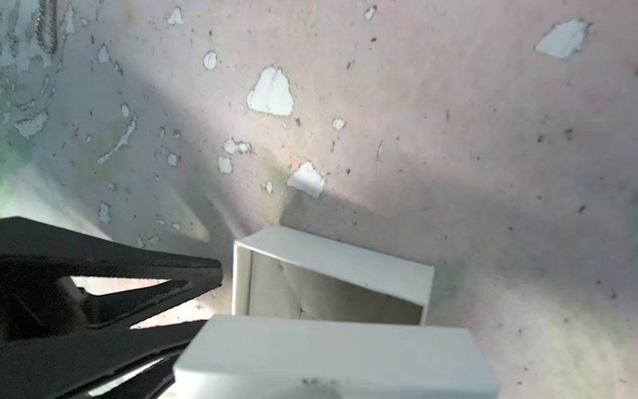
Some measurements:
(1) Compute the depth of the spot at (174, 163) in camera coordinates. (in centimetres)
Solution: 17.5 centimetres
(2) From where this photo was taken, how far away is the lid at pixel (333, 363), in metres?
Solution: 0.069 metres
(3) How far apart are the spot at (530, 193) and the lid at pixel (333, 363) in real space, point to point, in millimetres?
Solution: 91 millimetres
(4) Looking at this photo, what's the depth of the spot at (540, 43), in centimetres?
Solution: 11.1 centimetres
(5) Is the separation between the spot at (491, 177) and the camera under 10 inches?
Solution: Yes
